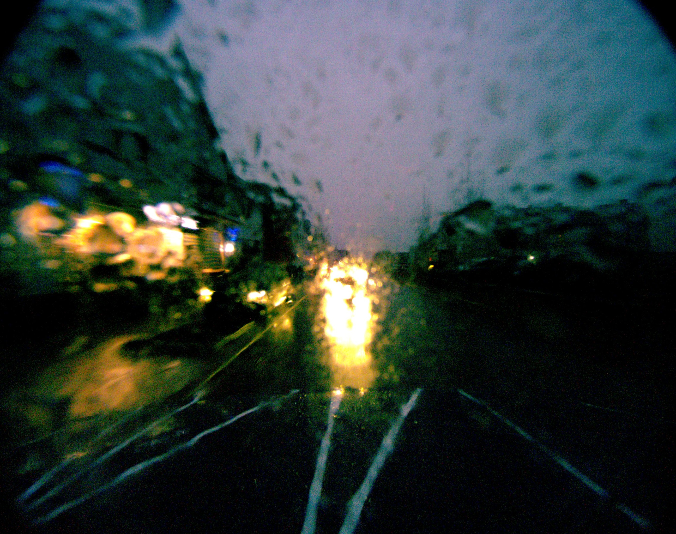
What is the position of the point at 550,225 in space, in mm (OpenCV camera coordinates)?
(22282, -4675, 25049)

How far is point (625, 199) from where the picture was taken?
90.4 feet

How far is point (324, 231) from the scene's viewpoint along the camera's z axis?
32863 mm

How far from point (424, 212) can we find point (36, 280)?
1859 centimetres

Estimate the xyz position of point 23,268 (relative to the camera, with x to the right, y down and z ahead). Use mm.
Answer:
(-6594, -19, 4950)

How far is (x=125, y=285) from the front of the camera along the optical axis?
278 inches

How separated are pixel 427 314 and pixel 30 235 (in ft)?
32.4

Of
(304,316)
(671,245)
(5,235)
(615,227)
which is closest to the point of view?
(5,235)

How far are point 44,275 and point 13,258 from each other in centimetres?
58

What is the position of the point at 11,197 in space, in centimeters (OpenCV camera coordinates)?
(-662, -146, 479)

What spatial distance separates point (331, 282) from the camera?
50.3ft

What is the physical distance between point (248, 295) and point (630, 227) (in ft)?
123

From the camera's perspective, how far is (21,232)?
16.1 feet

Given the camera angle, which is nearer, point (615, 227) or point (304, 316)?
point (304, 316)

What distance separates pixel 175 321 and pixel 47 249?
3.13 meters

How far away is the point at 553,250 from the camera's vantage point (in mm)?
25315

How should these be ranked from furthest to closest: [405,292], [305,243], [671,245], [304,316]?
[305,243]
[671,245]
[405,292]
[304,316]

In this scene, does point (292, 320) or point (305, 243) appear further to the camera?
point (305, 243)

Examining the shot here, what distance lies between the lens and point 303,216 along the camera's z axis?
3860cm

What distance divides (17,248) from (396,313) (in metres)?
9.20

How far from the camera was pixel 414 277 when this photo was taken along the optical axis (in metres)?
16.8

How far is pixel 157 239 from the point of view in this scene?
8.32 meters

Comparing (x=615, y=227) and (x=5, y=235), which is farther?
(x=615, y=227)
